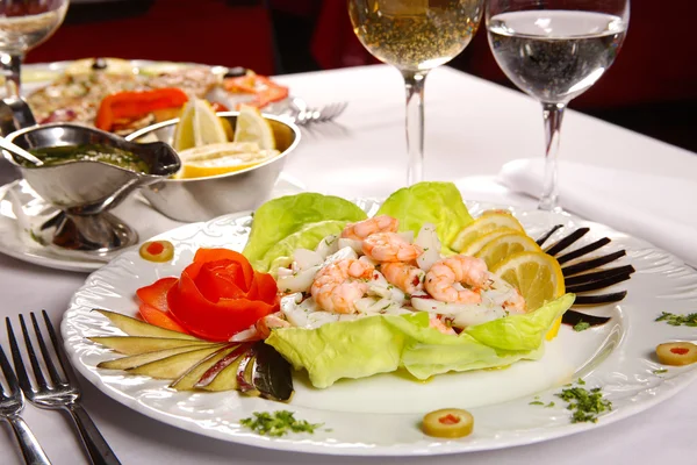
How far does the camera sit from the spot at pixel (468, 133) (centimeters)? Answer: 104.5
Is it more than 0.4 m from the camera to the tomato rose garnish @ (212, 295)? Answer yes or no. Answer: Yes.
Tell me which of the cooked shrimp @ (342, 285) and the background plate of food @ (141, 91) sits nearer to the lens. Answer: cooked shrimp
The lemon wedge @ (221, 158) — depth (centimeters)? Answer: 85.1
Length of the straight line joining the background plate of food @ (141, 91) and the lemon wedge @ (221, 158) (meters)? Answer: 0.226
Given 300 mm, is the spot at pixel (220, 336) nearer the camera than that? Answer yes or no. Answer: No.
